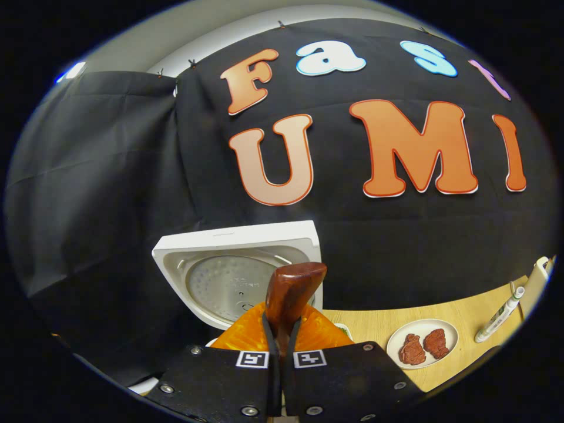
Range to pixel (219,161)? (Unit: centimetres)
73.1 centimetres.
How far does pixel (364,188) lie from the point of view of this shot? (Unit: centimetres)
44.6 centimetres.
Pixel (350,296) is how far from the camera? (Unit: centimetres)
52.7 centimetres.
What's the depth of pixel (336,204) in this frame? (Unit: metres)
0.494 metres.
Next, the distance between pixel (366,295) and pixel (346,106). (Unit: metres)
0.641 metres.
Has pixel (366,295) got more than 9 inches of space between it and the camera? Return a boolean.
True
